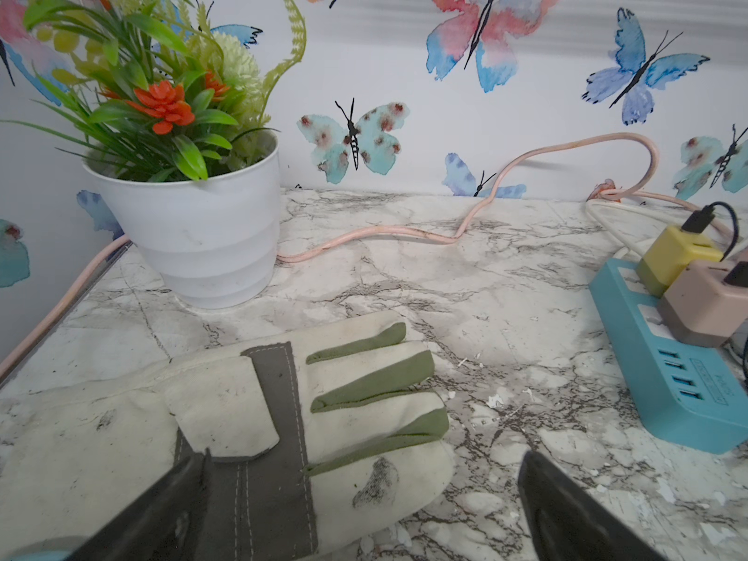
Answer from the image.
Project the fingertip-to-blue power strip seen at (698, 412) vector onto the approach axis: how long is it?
3.0 inches.
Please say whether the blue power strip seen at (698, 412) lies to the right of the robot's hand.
Yes.
